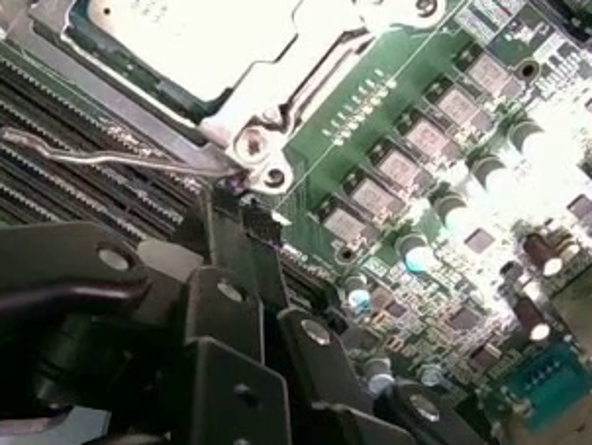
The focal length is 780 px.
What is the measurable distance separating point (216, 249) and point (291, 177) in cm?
7.4

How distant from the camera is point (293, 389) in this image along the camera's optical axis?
113 mm

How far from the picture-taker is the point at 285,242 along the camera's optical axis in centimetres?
22.2

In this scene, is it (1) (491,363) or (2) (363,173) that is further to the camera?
(1) (491,363)

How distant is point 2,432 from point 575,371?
18.9 centimetres

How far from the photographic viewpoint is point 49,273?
0.099 metres

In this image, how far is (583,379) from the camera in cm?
24.4

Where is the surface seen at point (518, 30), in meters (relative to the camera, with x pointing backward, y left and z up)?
(-0.202, -0.053, 0.046)

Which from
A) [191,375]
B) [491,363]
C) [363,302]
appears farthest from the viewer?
[491,363]

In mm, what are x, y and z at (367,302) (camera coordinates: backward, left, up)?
(-226, -20, -23)

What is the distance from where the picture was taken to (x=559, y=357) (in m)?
0.247

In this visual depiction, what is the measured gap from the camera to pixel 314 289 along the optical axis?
224 mm

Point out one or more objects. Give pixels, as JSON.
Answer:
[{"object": "thin wire lever", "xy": [22, 138]}]

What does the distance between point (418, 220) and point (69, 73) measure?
0.336 feet

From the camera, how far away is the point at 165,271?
0.127 m

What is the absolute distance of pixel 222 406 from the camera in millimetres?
89

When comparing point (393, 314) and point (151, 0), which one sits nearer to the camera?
point (151, 0)

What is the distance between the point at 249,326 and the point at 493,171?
0.372 feet
